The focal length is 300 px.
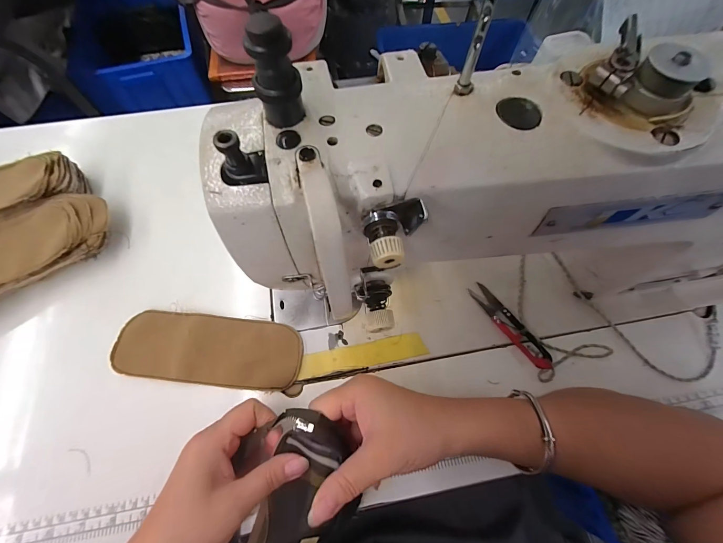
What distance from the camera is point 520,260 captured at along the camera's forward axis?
368mm

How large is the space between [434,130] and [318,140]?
0.054 meters

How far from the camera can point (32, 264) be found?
32.4 centimetres

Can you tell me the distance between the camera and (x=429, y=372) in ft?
1.028

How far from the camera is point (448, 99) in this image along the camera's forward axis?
0.152m

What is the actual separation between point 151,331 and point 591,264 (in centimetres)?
45.7

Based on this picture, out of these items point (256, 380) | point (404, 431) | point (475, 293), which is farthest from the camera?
point (475, 293)

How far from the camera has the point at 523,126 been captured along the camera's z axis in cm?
14.5

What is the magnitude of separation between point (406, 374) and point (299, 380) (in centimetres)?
10.9

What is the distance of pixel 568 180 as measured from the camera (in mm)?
145

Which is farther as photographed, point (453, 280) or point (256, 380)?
point (453, 280)

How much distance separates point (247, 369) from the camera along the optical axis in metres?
0.309

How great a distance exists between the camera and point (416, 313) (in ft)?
1.103

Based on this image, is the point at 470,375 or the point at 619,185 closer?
the point at 619,185

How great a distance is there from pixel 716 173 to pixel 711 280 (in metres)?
0.262

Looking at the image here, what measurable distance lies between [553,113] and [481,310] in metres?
0.228

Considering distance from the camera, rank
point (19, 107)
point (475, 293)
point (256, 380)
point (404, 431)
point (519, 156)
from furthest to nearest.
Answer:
point (19, 107), point (475, 293), point (256, 380), point (404, 431), point (519, 156)

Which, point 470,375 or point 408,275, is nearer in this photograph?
point 470,375

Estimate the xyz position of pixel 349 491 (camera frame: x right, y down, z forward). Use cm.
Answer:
(-0.8, 15.1, 20.9)

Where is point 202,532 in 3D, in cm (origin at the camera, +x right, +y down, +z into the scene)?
(-10.3, 16.8, 19.6)

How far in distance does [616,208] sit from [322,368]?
0.881ft

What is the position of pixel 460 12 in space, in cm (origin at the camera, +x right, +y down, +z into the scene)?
(53.3, -139.1, 163.7)

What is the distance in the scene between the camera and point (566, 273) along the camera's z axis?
0.335 meters
